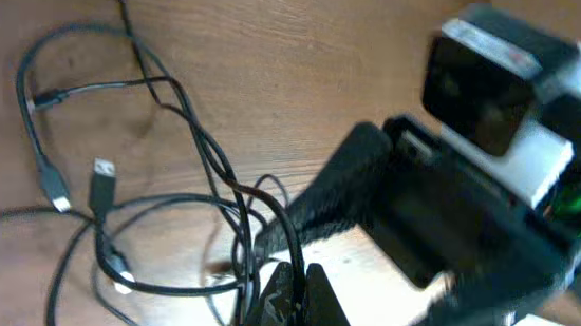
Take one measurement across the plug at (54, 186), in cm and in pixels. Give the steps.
Physical size ~ 4.0 cm
Endpoints: (40, 159), (66, 210)
Size in the image = sqrt((66 - 40)**2 + (210 - 159)**2) = 57 px
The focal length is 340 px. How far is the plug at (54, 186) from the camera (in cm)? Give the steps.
Depth = focal length * physical size / size in the image = 340 * 4.0 / 57 = 23.9 cm
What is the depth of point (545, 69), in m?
0.111
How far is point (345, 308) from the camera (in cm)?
47.4
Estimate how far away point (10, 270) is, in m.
0.224
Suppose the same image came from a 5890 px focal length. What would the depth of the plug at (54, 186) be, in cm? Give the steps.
Depth = focal length * physical size / size in the image = 5890 * 4.0 / 57 = 413.3 cm
